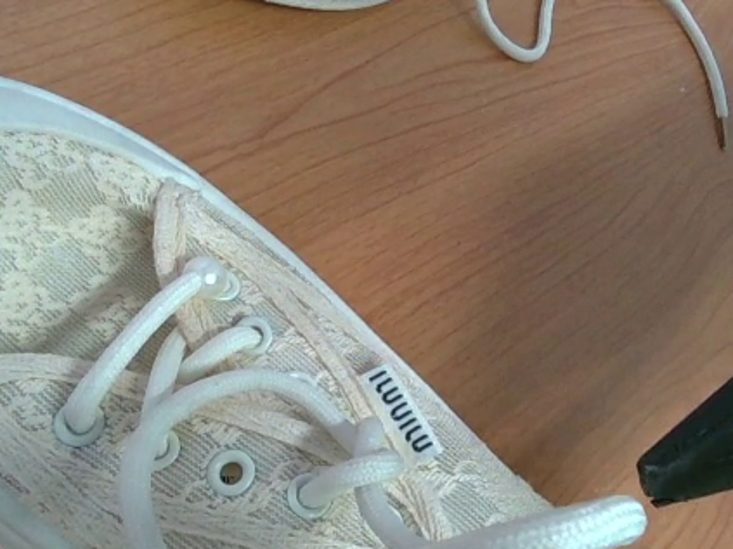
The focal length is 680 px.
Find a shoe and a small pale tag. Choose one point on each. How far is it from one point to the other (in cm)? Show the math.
Shoe: at (90, 362), depth ≈ 13.4 cm
Small pale tag: at (411, 432), depth ≈ 15.1 cm
Offset in the image plane ≈ 6.6 cm
Depth offset = 15.1 − 13.4 = 1.7 cm
Straight-line distance = √(offset in the image plane² + depth offset²) = √(6.6² + 1.7²) = 6.8 cm
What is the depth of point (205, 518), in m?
0.125
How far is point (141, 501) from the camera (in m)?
0.125
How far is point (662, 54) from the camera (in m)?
0.340
